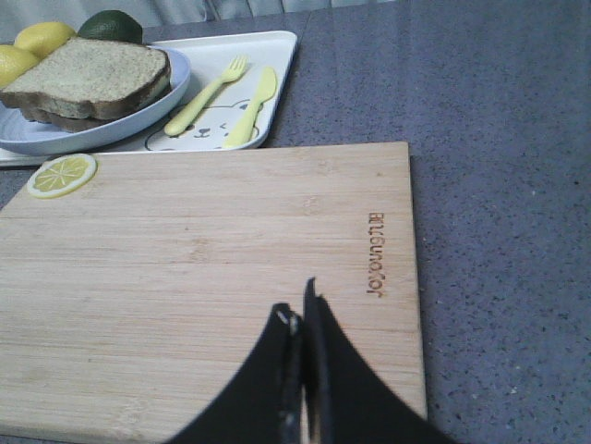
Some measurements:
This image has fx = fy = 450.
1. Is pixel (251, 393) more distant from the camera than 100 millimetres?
no
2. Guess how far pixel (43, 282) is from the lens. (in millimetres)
308 millimetres
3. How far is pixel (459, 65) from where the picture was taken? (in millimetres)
480 millimetres
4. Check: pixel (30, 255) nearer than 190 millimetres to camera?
no
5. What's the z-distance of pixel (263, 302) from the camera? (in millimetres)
268 millimetres
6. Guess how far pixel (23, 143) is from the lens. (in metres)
0.414 metres
